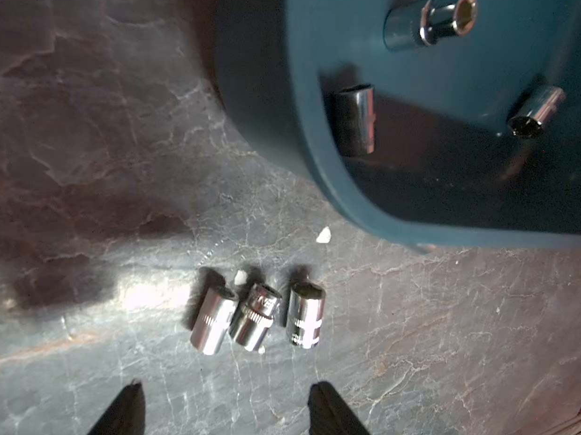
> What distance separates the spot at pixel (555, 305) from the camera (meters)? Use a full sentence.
The z-distance from the camera to the spot at pixel (555, 305) is 0.380 m.
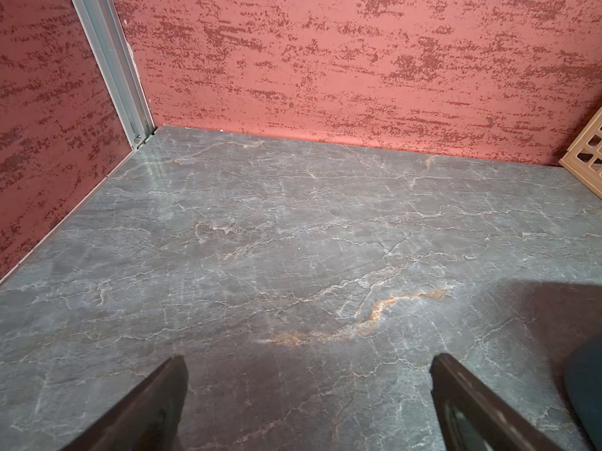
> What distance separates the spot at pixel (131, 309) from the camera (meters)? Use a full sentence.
The z-distance from the camera to the spot at pixel (131, 309) is 0.202 m.
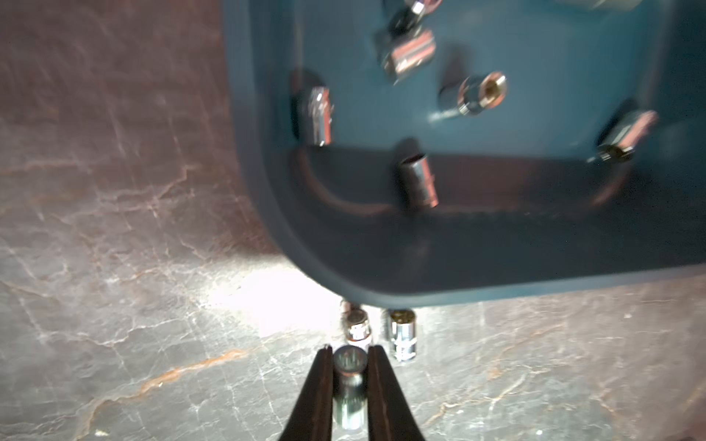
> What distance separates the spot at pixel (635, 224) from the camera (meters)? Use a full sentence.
The z-distance from the camera to the spot at pixel (635, 224) is 0.144 m.
